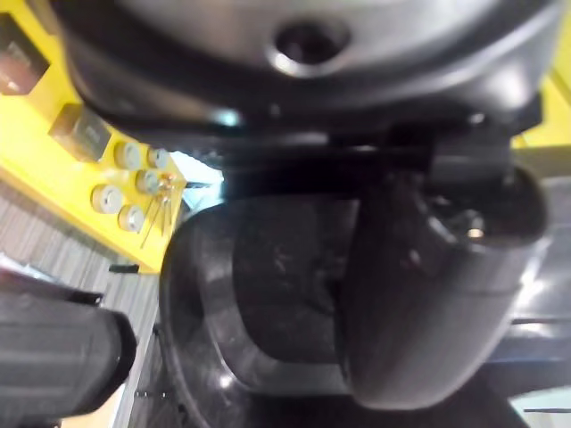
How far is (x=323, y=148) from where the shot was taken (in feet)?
0.185

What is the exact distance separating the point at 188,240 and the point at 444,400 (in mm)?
135

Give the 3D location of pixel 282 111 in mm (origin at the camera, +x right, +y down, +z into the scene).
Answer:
(-3, -22, 49)

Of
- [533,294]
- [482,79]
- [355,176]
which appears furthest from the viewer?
[533,294]

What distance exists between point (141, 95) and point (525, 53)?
0.065m

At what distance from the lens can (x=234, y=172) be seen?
0.077 meters

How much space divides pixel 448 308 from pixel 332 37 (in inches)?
1.95

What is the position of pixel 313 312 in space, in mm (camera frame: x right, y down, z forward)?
(6, 32, 102)

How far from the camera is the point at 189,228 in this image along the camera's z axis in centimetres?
8.4

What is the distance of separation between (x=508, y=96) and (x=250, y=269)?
0.083 metres

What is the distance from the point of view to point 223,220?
85 millimetres

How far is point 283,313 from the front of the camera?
104 millimetres

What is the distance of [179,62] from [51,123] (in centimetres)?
87.0

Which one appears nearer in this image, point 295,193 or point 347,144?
point 347,144

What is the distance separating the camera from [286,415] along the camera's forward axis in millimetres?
115

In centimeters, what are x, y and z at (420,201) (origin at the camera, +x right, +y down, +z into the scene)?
(2.2, -0.5, 4.9)

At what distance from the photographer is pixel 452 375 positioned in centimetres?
5.9

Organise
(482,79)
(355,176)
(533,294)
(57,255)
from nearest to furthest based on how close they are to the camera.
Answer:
(482,79) < (355,176) < (533,294) < (57,255)

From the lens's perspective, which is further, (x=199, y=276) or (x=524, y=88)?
(x=199, y=276)

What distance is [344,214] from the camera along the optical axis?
0.264ft

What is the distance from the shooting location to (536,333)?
11.4 centimetres

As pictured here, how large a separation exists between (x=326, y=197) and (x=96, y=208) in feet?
3.113

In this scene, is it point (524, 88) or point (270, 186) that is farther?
point (270, 186)
